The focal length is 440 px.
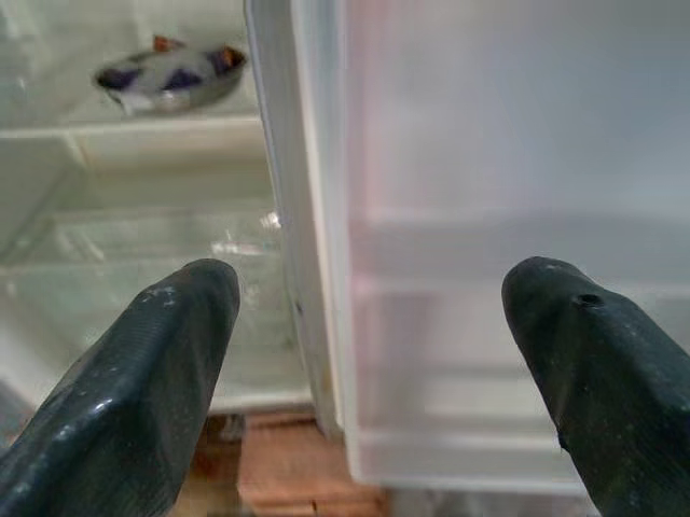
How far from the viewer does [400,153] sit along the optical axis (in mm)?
253

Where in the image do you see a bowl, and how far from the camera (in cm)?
(170, 77), 44.3 cm

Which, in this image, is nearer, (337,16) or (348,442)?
(337,16)

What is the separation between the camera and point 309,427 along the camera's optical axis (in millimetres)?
698

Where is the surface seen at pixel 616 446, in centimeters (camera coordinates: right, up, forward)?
(4.0, -2.8, 6.5)

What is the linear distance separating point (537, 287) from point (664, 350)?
0.094 feet

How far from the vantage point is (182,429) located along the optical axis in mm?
71

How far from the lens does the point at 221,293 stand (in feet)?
0.299

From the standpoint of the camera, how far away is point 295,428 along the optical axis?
2.293ft

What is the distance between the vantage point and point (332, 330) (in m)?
0.346

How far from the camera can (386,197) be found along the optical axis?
276mm

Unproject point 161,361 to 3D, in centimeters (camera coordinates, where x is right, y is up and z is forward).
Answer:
(-2.7, -1.5, 6.3)

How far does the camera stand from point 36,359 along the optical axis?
2.081 feet

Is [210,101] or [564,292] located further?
[210,101]

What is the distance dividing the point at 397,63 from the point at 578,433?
0.609 feet

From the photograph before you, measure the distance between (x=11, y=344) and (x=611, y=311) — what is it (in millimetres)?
731

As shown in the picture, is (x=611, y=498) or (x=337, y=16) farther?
(x=337, y=16)

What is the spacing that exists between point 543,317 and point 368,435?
1.427ft
